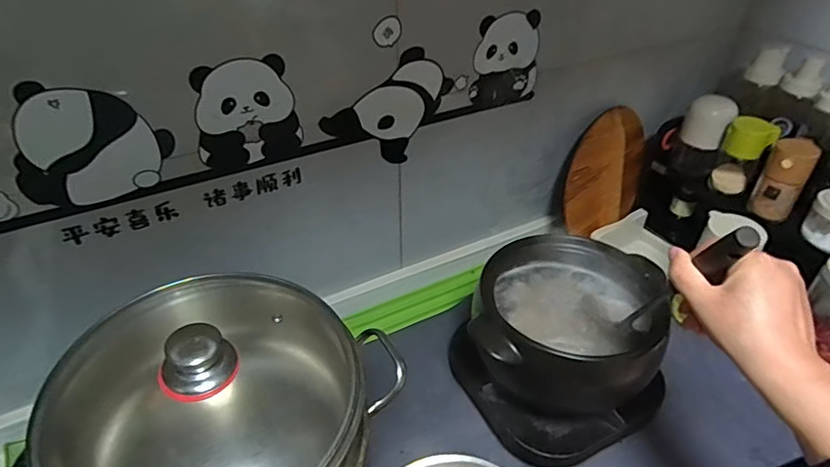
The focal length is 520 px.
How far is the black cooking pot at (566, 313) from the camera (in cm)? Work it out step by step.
Endpoints: (467, 323), (670, 323)
True size ≈ 25.8 cm
Apparent size = 670 - 467 = 203 px
Depth = focal length * true size / apparent size = 520 * 25.8 / 203 = 66.1 cm
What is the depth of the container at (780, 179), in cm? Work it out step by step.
Endpoints: (804, 137), (762, 219)
True size ≈ 14.1 cm
Apparent size = sqrt((804 - 762)^2 + (219 - 137)^2) = 92 px
Depth = focal length * true size / apparent size = 520 * 14.1 / 92 = 79.7 cm
